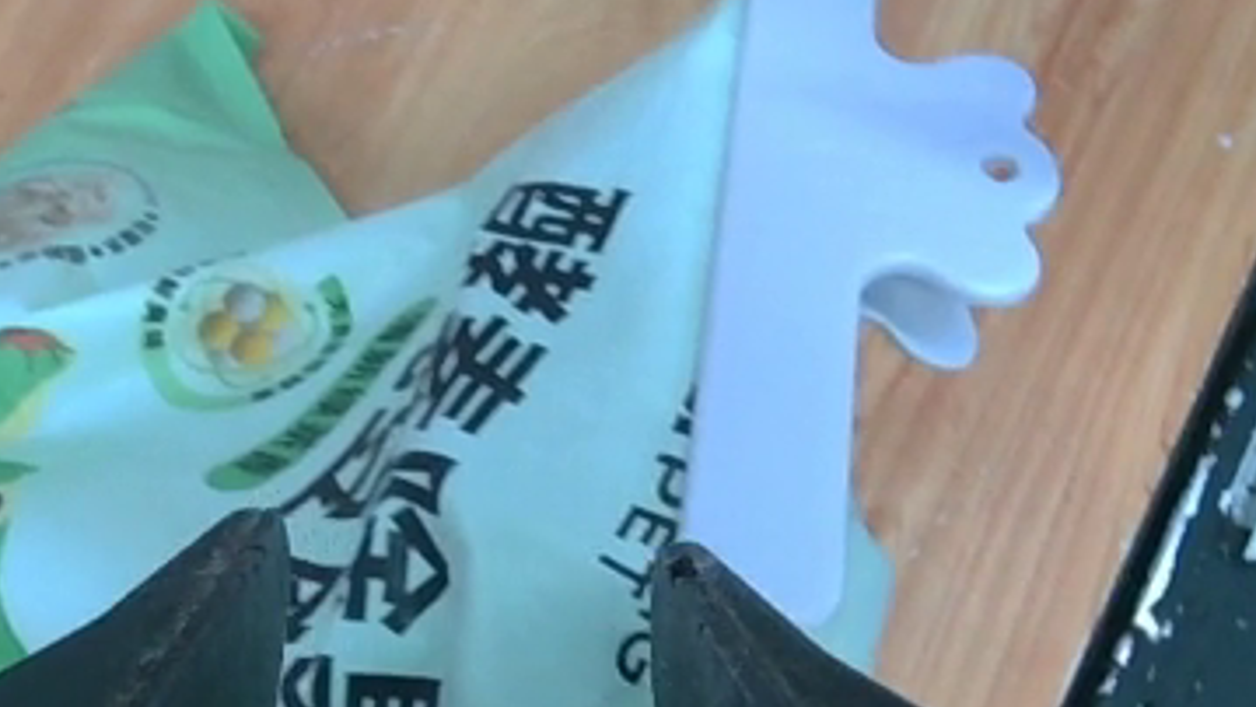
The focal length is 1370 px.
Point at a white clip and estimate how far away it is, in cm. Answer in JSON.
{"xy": [886, 187], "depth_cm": 19.1}
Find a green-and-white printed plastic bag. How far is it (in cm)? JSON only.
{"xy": [134, 341], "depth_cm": 24.5}
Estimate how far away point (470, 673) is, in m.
0.157
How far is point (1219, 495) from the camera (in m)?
0.337
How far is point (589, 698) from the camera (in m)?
0.155
